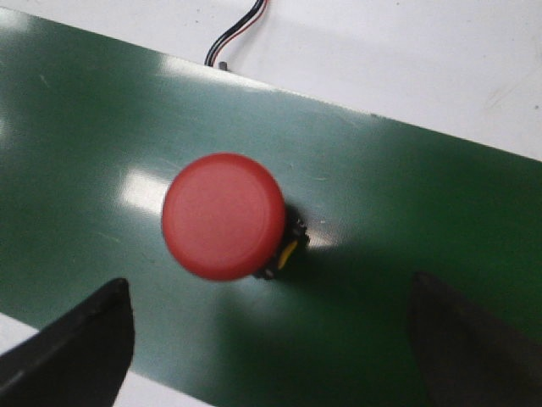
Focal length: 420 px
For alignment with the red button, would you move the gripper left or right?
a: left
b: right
a
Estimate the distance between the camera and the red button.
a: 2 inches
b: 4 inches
b
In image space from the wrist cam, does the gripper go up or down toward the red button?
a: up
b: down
a
